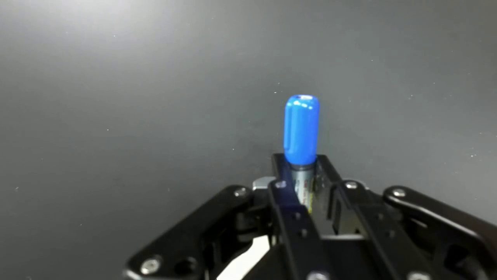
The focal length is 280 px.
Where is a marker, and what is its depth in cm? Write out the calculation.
Location: (296, 142)
Edges: (284, 152), (316, 154)
Span in pixels = √((316 - 284)² + (154 - 152)²) = 32 px
Actual span ≈ 1.8 cm
Distance = focal length × actual span / span in pixels = 280 × 1.8 / 32 = 15.8 cm
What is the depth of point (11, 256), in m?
0.422
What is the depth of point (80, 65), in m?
0.393
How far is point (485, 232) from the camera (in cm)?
9.7
